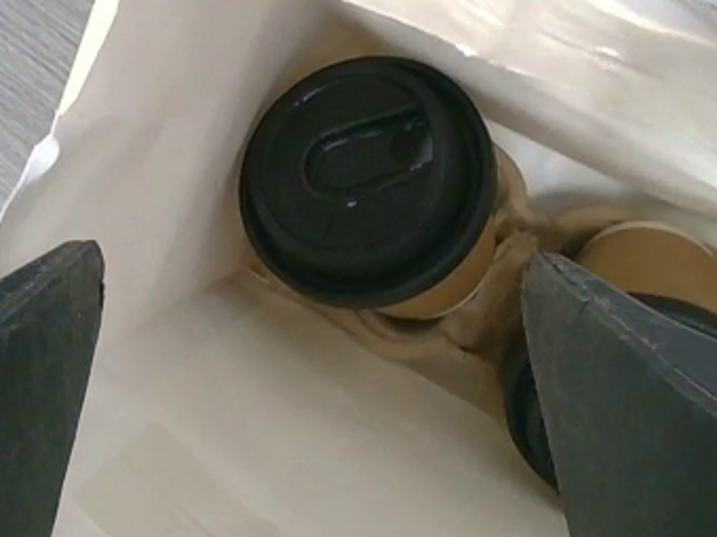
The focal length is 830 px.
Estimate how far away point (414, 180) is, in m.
0.260
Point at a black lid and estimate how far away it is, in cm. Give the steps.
Pixel: (370, 177)
Endpoints: (276, 274), (461, 89)
Span in pixels = √((461 - 276)² + (274 - 89)²) = 262 px
True span ≈ 8.4 cm
Distance = focal length · true span / span in pixels = 830 · 8.4 / 262 = 26.6 cm
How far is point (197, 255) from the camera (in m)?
0.280
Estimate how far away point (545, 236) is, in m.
0.349
